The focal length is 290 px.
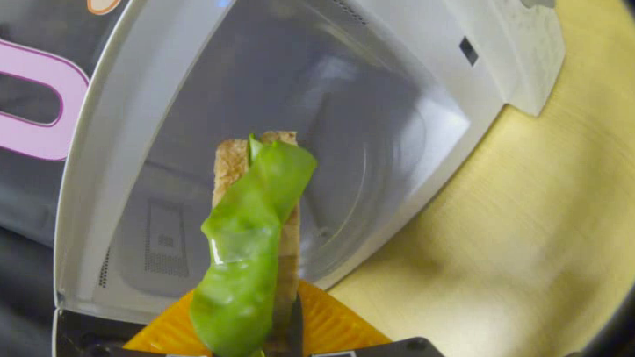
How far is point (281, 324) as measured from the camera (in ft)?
0.327

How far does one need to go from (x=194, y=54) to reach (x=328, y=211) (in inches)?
8.30

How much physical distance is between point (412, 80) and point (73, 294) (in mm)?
315

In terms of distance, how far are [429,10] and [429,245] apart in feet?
0.675

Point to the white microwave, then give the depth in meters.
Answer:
[179,5], 0.066 meters

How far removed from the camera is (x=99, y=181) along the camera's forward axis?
3.62 inches

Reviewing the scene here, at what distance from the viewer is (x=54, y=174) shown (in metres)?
0.396

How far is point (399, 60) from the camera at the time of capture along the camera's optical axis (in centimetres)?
16.5

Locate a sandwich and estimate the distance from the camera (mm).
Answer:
[249, 251], 94 mm

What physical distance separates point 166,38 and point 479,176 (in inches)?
9.74

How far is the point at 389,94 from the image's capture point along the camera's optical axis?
0.815ft

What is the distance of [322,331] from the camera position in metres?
0.088

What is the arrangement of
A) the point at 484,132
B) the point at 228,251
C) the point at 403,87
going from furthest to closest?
the point at 403,87 → the point at 484,132 → the point at 228,251

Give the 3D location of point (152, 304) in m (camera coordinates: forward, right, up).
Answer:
(0.193, -0.135, -0.131)

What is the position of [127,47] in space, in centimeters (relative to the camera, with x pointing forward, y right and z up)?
(6.6, -5.8, 4.8)

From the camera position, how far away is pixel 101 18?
27.2cm

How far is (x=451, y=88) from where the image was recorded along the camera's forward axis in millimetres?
157

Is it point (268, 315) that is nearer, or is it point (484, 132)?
point (268, 315)

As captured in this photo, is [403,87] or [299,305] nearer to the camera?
[299,305]
